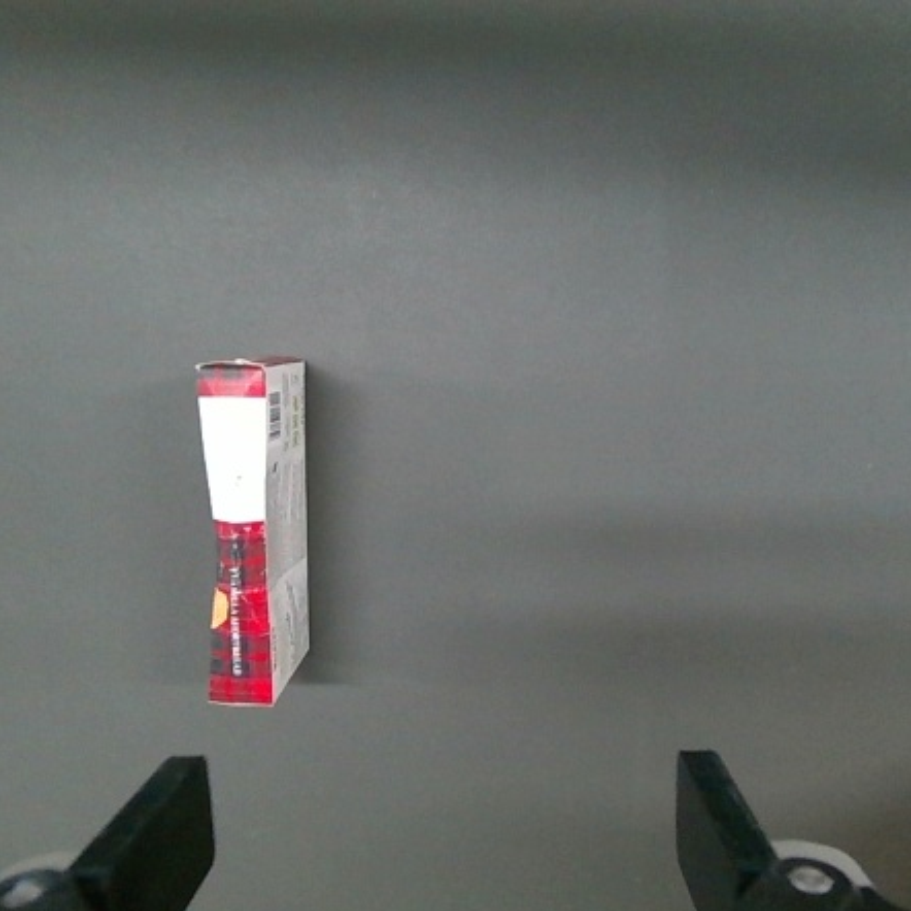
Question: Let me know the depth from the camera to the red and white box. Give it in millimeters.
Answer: 432

